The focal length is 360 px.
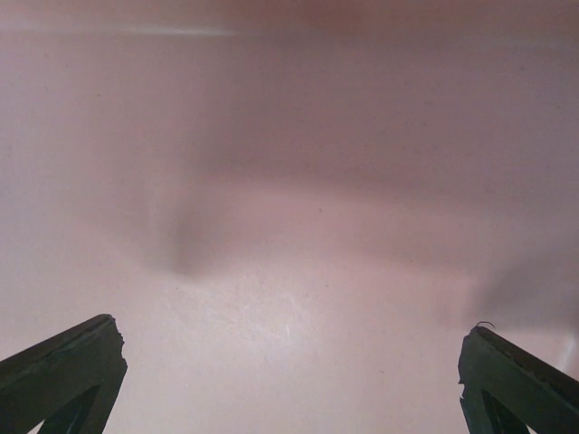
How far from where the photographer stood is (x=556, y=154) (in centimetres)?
8.6

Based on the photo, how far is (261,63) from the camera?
9.0 cm

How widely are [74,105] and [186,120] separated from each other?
3.4 centimetres

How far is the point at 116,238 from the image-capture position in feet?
0.37

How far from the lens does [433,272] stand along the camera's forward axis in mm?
100

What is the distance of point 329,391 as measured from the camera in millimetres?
119

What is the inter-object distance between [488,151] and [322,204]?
0.04m

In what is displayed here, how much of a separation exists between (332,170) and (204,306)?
61mm

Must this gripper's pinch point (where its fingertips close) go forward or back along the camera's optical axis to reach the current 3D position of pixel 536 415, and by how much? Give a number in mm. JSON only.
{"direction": "back", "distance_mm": 32}

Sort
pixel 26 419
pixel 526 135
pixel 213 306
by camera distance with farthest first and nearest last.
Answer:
pixel 213 306 > pixel 526 135 > pixel 26 419

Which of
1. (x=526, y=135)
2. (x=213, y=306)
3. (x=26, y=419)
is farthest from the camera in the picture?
(x=213, y=306)

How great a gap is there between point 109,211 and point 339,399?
0.10 m

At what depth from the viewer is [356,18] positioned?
8.3 cm

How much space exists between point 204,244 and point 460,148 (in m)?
0.08

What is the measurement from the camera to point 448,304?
103 millimetres

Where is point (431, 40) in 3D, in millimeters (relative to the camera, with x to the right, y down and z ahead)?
(33, -41, 82)

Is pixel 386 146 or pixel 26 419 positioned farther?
pixel 386 146

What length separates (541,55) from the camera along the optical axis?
3.14 inches

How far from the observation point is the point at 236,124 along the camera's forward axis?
0.314 ft

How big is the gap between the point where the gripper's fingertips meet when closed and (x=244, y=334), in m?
0.03

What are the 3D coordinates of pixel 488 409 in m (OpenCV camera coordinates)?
(0.045, 0.044, 0.080)

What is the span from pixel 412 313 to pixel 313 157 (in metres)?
0.06

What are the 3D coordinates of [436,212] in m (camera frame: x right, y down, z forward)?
(0.039, -0.001, 0.095)

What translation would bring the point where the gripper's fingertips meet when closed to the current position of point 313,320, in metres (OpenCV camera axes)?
(0.006, -0.001, 0.016)

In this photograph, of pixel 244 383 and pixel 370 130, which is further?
pixel 244 383

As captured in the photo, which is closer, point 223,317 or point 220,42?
point 220,42

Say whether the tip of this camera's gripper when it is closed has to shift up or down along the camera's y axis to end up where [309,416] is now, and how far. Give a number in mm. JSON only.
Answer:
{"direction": "down", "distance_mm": 37}
